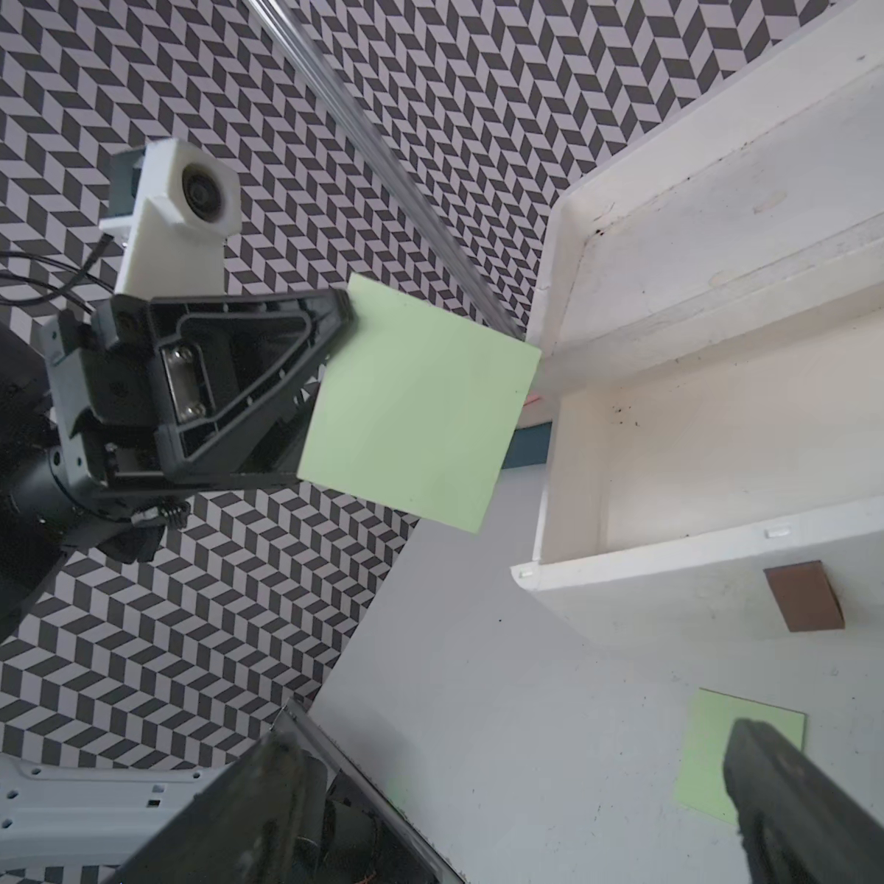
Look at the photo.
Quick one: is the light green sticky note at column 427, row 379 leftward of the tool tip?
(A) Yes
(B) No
A
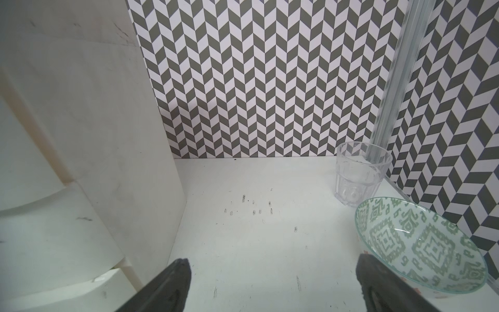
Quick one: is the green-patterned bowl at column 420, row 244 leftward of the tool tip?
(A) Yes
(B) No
B
